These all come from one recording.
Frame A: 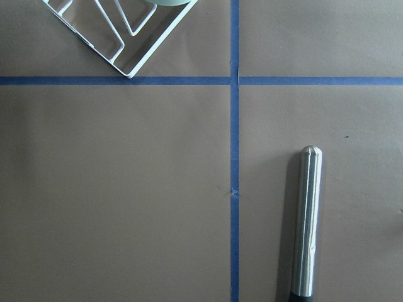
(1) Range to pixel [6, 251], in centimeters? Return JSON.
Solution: {"result_cm": 34.2}
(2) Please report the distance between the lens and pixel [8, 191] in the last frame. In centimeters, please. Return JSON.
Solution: {"result_cm": 34.0}
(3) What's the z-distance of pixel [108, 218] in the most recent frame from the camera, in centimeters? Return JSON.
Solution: {"result_cm": 34.5}
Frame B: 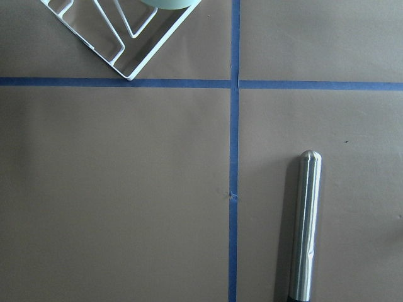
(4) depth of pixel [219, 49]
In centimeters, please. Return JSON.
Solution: {"result_cm": 34.0}
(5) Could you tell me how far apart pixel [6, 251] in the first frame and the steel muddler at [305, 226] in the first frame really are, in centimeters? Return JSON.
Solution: {"result_cm": 35.0}
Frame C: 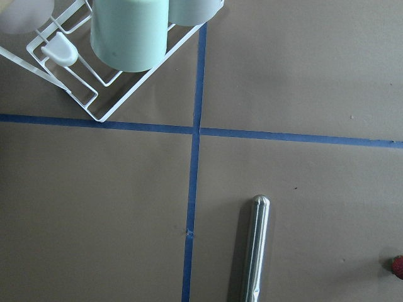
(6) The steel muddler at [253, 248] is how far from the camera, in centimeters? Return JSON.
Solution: {"result_cm": 36.5}
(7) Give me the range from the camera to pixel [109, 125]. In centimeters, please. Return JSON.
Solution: {"result_cm": 37.6}
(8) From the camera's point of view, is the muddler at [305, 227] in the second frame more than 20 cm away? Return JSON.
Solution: {"result": true}
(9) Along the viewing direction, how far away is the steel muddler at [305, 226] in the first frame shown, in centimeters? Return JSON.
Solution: {"result_cm": 33.7}
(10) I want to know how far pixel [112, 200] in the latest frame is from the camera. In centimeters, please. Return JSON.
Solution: {"result_cm": 37.4}
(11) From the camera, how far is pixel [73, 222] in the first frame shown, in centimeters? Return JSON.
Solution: {"result_cm": 34.3}
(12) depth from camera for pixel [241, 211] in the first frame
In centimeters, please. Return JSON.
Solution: {"result_cm": 35.0}
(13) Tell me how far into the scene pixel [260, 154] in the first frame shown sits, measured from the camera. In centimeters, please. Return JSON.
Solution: {"result_cm": 34.8}
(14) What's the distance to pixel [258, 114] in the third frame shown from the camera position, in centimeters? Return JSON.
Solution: {"result_cm": 38.4}
